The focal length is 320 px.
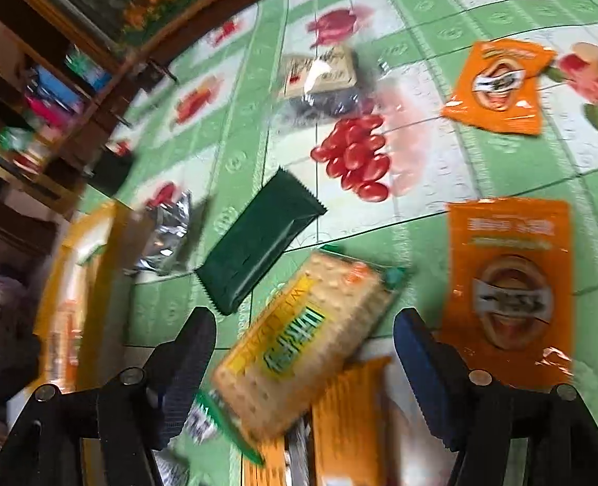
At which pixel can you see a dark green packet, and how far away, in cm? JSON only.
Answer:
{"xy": [256, 248], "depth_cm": 20.3}

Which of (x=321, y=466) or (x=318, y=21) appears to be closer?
(x=321, y=466)

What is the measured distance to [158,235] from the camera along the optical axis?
0.788ft

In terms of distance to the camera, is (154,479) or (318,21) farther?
(318,21)

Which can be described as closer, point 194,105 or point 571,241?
point 571,241

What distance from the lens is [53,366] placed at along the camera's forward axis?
0.275 metres

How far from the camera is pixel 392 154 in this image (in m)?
0.186

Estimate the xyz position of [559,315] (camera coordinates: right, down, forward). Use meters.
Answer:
(0.110, 0.033, 0.101)

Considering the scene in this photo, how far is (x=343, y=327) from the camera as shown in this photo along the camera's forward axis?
125mm

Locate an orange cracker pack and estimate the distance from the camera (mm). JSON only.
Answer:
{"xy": [335, 458], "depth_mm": 114}

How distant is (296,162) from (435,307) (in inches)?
5.54

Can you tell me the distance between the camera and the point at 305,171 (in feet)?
0.715

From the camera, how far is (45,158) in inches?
56.42

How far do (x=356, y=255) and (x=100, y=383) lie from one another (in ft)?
0.757

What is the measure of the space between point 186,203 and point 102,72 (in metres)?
1.444

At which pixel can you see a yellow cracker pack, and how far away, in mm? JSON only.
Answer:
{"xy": [309, 342], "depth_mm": 128}

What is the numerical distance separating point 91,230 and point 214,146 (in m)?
0.191

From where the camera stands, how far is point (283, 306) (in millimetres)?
149

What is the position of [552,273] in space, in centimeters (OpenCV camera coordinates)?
(11.1, 1.5, 10.8)

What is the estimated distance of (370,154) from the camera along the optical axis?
195mm
